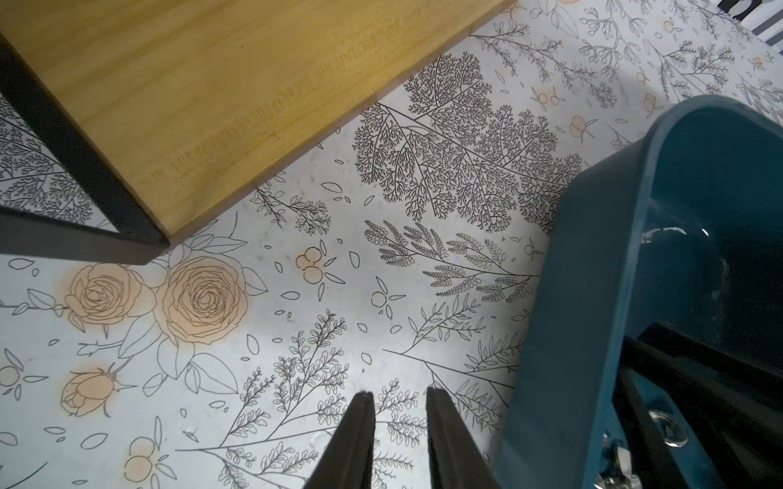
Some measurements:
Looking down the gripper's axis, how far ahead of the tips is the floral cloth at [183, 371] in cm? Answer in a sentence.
The floral cloth lies ahead of the gripper tips, along the gripper axis, by 2.6 centimetres.
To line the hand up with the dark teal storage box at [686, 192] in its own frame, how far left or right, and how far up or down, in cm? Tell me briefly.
The gripper should go 19.0 centimetres right and 3.6 centimetres up.
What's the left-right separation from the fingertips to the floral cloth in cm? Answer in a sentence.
The side offset from the fingertips to the floral cloth works out to 9.7 centimetres left.
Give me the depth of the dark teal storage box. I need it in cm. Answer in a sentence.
The distance from the camera to the dark teal storage box is 17.8 centimetres.
